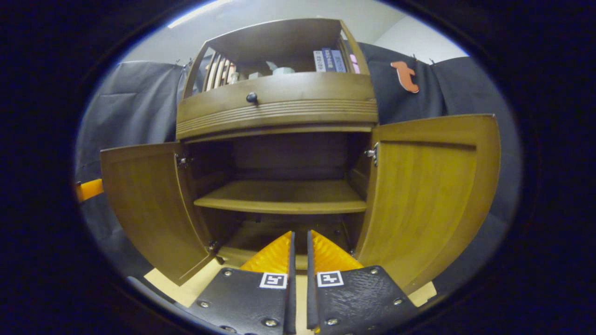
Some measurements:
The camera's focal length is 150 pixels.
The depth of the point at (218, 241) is 433 mm.
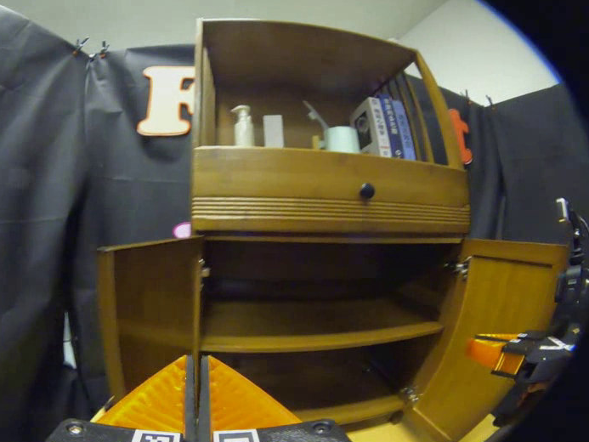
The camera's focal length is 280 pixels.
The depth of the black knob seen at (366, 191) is 435 mm.
